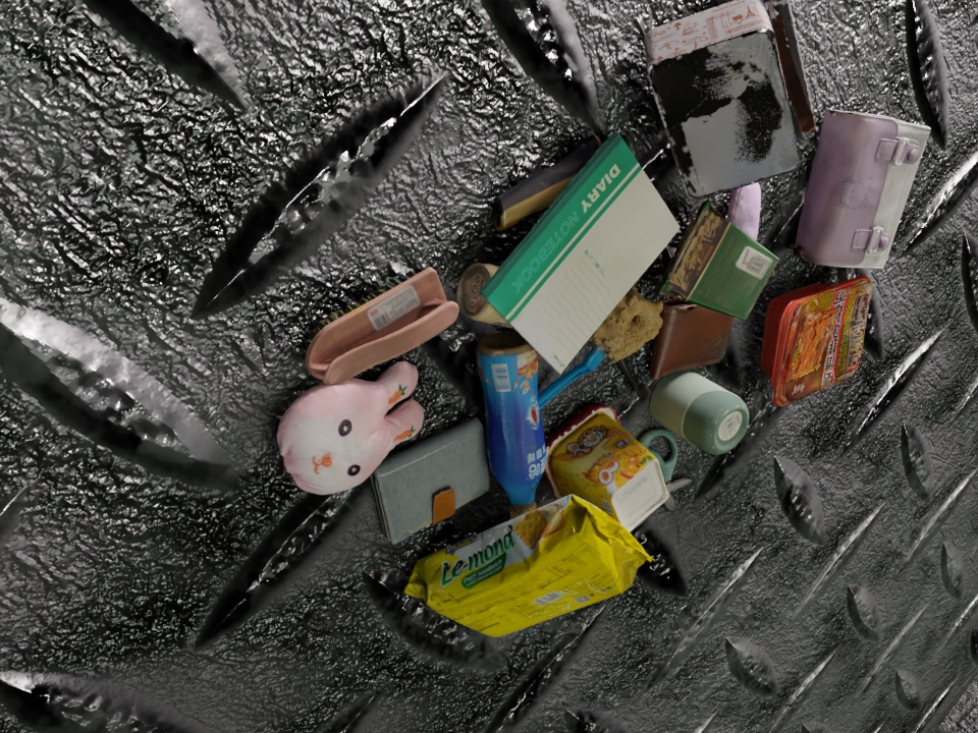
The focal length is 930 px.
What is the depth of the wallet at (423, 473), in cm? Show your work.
Opposite edges: (378, 507), (486, 454)
Actual span across the line of sight ≈ 13.0 cm
Apparent span = √((486 - 378)² + (507 - 454)²) = 120 px
Depth = focal length · actual span / apparent span = 930 · 13.0 / 120 = 100.8 cm
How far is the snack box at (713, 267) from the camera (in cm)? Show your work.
Opposite edges: (716, 211), (667, 300)
Actual span across the line of sight ≈ 11.6 cm
Apparent span = √((716 - 667)² + (300 - 211)²) = 102 px
Depth = focal length · actual span / apparent span = 930 · 11.6 / 102 = 105.8 cm
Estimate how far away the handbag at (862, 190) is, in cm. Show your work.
Opposite edges: (878, 115), (841, 268)
Actual span across the line of sight ≈ 20.7 cm
Apparent span = √((878 - 841)² + (268 - 115)²) = 157 px
Depth = focal length · actual span / apparent span = 930 · 20.7 / 157 = 122.6 cm
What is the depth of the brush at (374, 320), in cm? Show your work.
Opposite edges: (308, 371), (445, 294)
Actual span across the line of sight ≈ 14.6 cm
Apparent span = √((445 - 308)² + (371 - 294)²) = 157 px
Depth = focal length · actual span / apparent span = 930 · 14.6 / 157 = 86.5 cm
